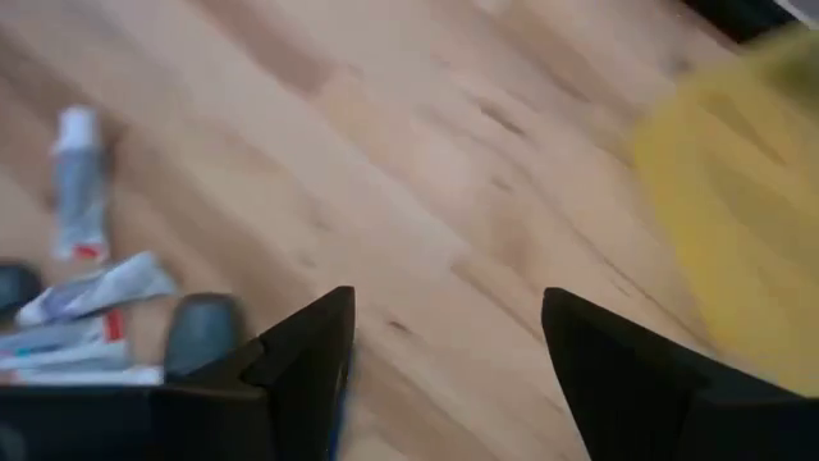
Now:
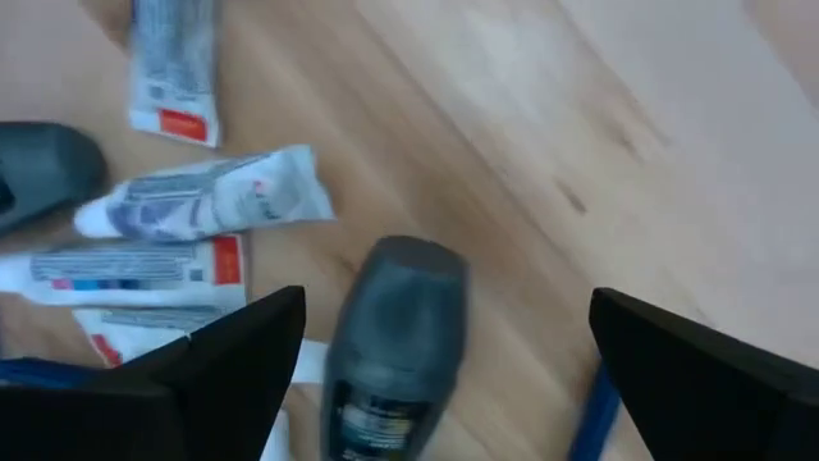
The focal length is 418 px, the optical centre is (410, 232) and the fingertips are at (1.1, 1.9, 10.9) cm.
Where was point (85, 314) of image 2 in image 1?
[22, 371]
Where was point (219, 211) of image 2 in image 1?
[103, 294]
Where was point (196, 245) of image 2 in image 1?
[93, 319]
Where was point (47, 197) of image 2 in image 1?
[1, 304]
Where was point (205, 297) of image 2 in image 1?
[99, 351]
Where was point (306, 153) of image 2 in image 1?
[150, 254]
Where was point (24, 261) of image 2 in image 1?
out of view
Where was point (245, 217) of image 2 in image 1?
[118, 295]
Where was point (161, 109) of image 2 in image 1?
[74, 245]
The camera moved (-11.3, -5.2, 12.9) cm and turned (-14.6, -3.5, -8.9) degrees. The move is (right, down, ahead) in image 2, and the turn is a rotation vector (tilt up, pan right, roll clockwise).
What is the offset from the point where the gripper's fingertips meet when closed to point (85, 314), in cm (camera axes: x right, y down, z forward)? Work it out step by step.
Match in image 1: (22, 371)
Lens distortion: small
Without the rotation = (22, 371) rotated by (14.6, 3.5, 8.9) degrees = (71, 202)
Disparity in y = 202 - 314 = -112 px
Pixels from centre = 202 - 232 = -30 px
Depth = (focal length * move down - pixels from centre * move ahead) / disparity = (418 * (-5.2) - (-30) * 12.9) / (-112) = (-2173.6 - (-387)) / (-112) = -1786.6 / (-112) = 16.0 cm
Right of the camera = (x - centre x) * depth / focal length = (85 - 410) * 16.0 / 418 = -12.4 cm
Down from the camera = (y - centre y) * depth / focal length = (314 - 232) * 16.0 / 418 = 3.1 cm
From the fingertips = (right, down, depth) - fingertips = (-12.4, 3.1, 16.0) - (1.1, 1.9, 10.9) = (-13.5, 1.2, 5.1) cm
If I closed now, would that point be between the fingertips? no
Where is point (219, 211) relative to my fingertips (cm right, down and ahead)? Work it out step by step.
Match in image 1: (103, 294)
Lens distortion: too large to triangulate
Depth ~ 14.9 cm
Right of the camera = (x - centre x) * depth / focal length = (219 - 410) * 14.9 / 418 = -6.8 cm
Down from the camera = (y - centre y) * depth / focal length = (211 - 232) * 14.9 / 418 = -0.7 cm
From the fingertips = (right, down, depth) - fingertips = (-6.8, -0.7, 14.9) - (1.1, 1.9, 10.9) = (-7.9, -2.6, 4.0) cm
If I closed now, would that point be between the fingertips? no
